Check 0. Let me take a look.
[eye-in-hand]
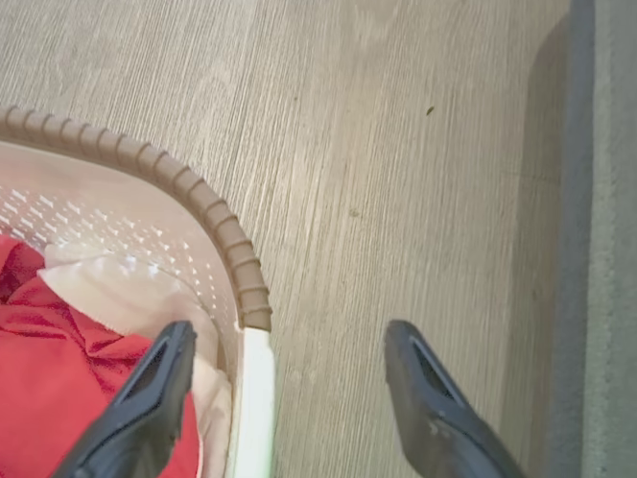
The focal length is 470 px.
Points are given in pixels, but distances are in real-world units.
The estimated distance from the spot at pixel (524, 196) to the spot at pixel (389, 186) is 10 centimetres.
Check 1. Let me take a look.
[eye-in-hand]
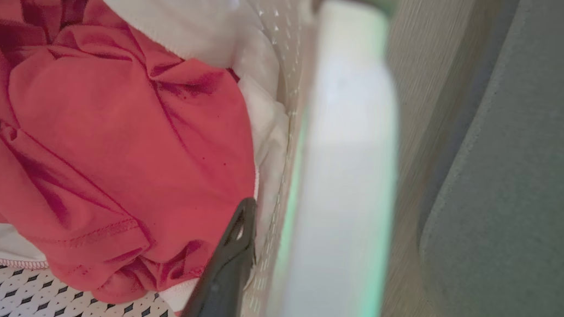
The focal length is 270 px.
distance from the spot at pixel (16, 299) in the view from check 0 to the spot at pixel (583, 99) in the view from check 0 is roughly 29 centimetres
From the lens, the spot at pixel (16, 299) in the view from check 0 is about 23 centimetres away.
